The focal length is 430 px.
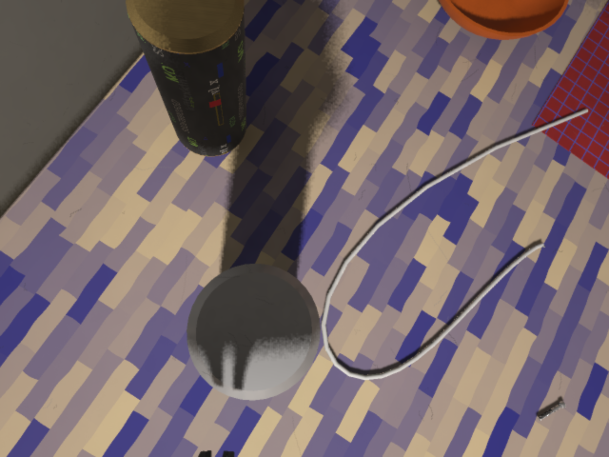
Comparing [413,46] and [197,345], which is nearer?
[197,345]

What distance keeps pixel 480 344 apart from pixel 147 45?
288 millimetres

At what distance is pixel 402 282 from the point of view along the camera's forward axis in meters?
0.32

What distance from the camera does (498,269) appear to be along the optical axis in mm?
327

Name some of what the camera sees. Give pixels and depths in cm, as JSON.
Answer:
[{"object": "can", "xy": [253, 331], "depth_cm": 16.5}, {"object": "bolt", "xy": [552, 410], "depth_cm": 30.6}]

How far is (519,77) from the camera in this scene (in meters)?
0.36

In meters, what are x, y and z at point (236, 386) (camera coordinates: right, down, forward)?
(-0.026, 0.059, 0.161)

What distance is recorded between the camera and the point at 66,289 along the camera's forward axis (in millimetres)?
286

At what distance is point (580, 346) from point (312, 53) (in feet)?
1.01

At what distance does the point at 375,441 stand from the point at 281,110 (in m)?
0.25

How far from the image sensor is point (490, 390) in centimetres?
30.7

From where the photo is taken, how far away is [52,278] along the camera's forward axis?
0.938ft

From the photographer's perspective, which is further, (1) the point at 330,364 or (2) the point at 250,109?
(2) the point at 250,109

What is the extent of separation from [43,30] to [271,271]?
16.26 inches

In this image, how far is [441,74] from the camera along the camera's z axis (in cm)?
35.6

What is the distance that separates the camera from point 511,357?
12.35 inches

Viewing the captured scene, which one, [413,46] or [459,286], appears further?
[413,46]

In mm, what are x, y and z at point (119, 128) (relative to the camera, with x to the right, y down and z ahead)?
(-136, -74, 313)
